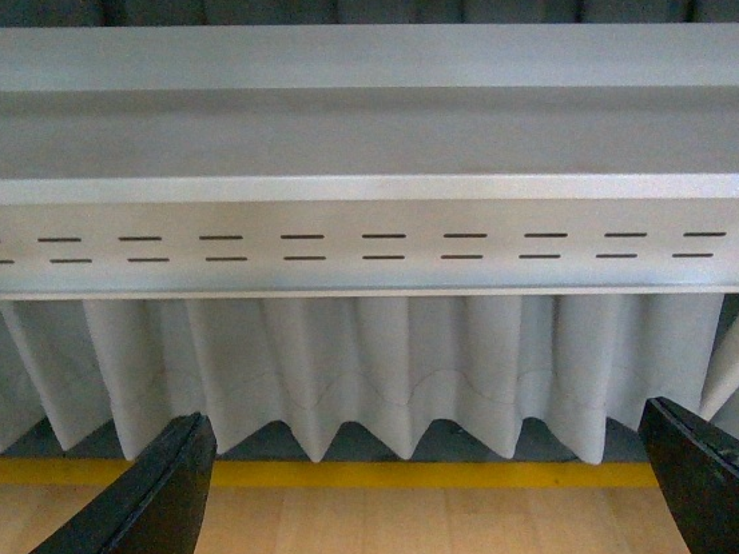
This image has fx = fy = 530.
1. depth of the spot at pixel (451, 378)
76.7 centimetres
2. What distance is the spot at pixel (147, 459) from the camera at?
8.2 centimetres
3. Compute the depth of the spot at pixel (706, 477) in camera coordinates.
8.0 centimetres
